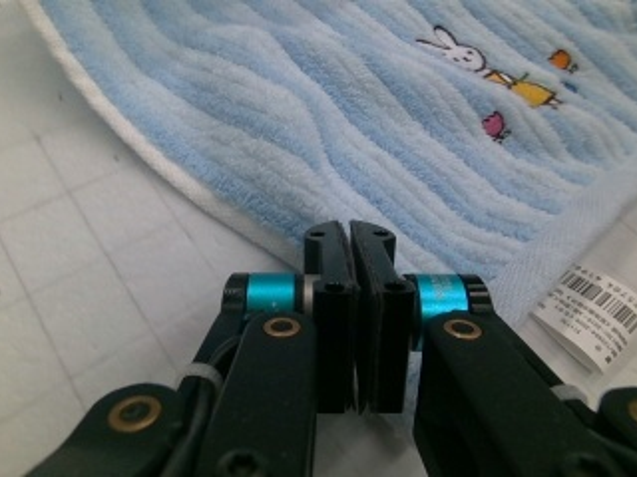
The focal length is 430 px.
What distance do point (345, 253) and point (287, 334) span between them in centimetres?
2.7

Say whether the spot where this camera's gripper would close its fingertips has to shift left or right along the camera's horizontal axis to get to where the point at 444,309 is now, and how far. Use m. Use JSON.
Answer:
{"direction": "right", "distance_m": 0.018}

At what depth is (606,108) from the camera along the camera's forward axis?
17.5 cm

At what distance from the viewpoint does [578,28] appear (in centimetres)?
19.7

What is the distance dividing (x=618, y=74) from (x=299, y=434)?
8.29 inches

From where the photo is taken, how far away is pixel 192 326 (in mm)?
103

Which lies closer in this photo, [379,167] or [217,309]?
[217,309]

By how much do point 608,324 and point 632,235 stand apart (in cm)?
3.9

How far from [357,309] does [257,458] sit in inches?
1.42

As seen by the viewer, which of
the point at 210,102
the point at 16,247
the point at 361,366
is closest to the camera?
the point at 361,366

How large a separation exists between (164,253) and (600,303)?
12.3 cm

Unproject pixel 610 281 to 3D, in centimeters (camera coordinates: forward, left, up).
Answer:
(13.1, -8.7, -1.3)

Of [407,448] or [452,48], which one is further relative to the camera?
[452,48]

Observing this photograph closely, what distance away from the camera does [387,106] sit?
150 millimetres

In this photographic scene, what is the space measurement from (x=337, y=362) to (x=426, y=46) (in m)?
0.14

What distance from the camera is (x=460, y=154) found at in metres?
0.15

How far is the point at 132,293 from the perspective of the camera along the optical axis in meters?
0.10

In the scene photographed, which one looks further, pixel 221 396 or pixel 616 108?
pixel 616 108

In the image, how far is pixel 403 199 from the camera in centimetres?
13.3

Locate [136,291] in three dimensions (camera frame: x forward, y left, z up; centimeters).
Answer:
(10.6, 4.5, -1.3)

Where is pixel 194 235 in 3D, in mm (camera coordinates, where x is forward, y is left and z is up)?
(117, 34, 1)

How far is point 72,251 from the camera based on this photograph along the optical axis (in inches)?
4.26

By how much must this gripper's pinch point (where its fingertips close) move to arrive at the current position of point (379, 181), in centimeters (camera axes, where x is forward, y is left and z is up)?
(2.1, -1.3, 2.5)

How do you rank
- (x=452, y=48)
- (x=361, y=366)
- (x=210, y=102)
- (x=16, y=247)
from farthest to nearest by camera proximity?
(x=452, y=48)
(x=210, y=102)
(x=16, y=247)
(x=361, y=366)

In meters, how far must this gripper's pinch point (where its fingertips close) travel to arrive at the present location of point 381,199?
0.03

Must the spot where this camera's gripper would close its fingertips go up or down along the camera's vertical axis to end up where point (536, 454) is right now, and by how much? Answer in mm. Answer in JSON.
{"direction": "down", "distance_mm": 16}

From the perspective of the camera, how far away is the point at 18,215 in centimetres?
11.1
